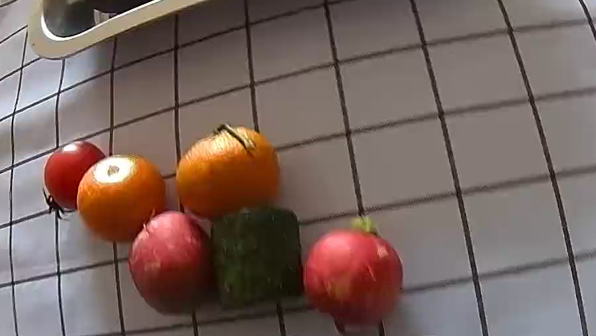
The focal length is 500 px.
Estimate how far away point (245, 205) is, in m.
0.188
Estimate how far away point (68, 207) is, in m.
0.211
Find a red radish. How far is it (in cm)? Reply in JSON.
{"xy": [171, 273], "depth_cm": 18.1}
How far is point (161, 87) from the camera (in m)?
0.233
